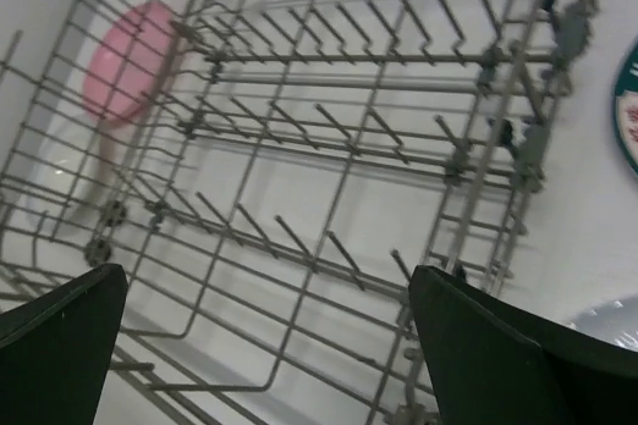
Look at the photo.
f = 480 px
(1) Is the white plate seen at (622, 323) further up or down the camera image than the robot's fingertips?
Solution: Down.
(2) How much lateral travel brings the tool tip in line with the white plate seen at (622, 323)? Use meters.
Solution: 0.209 meters to the right.
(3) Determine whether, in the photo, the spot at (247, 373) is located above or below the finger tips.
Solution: Below.
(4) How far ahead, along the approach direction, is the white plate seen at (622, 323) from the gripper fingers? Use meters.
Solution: 0.049 meters.
